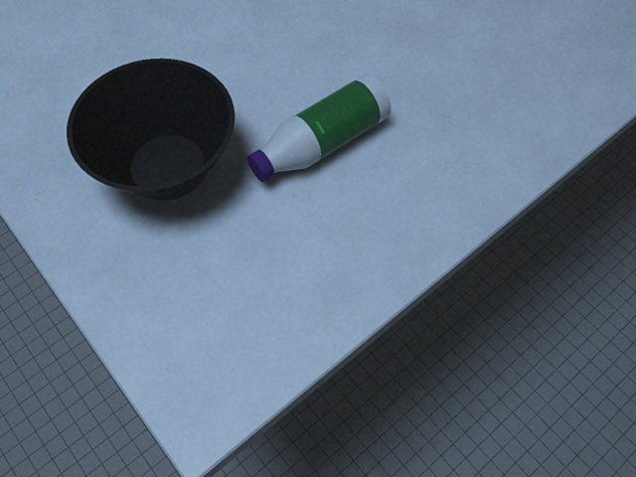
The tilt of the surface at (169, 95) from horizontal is 64 degrees.
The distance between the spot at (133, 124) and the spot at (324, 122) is 197 millimeters.
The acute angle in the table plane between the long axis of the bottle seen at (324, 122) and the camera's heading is 51 degrees.
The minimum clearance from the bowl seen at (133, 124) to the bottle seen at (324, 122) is 27 millimeters.
